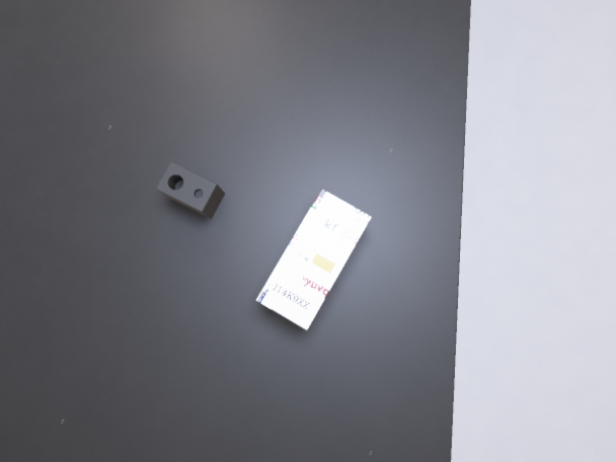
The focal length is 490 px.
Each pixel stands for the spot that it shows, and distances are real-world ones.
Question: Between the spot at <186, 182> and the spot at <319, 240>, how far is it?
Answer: 17.7 centimetres

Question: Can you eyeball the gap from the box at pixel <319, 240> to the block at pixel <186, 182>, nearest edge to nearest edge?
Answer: 11.2 centimetres

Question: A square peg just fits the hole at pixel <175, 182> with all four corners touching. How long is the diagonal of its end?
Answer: 1.9 centimetres

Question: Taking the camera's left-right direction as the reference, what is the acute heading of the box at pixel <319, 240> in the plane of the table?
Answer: 60°

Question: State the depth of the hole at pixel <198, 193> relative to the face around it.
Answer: 0.8 centimetres

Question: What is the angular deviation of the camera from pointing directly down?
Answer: 8°

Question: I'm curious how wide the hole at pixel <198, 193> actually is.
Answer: 1.2 centimetres

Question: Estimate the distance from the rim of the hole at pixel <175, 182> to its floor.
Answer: 3.1 centimetres

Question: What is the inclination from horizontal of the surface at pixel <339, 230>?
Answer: 0°

